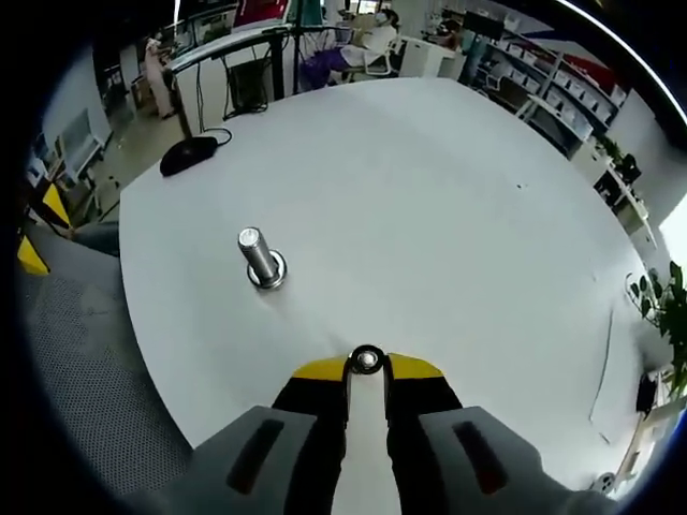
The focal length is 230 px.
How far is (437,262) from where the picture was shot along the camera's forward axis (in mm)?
228

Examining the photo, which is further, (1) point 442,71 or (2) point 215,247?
(1) point 442,71

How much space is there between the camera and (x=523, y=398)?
0.158m

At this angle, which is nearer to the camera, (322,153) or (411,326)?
(411,326)

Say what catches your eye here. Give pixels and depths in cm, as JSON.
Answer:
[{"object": "washer", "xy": [367, 359], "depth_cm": 12.0}, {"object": "table", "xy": [429, 215], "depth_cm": 26.1}, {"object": "large bolt", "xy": [258, 255], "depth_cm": 15.2}]

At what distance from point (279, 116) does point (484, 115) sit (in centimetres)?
57.8

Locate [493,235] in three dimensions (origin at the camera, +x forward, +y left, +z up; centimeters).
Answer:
(26.0, -17.5, 2.7)

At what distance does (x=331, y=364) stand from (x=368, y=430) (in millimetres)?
107

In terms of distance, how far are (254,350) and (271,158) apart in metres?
0.252

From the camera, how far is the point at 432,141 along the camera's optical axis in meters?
0.356

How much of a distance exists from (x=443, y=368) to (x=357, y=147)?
307mm

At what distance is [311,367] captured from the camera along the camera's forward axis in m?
0.090

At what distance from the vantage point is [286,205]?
0.244 meters

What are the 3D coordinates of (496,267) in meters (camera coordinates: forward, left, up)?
(0.235, -0.163, -0.014)

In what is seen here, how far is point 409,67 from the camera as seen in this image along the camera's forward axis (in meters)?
2.488

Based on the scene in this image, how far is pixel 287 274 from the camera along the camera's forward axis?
204 mm

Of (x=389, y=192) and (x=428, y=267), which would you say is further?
(x=389, y=192)

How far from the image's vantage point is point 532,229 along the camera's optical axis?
0.282 meters
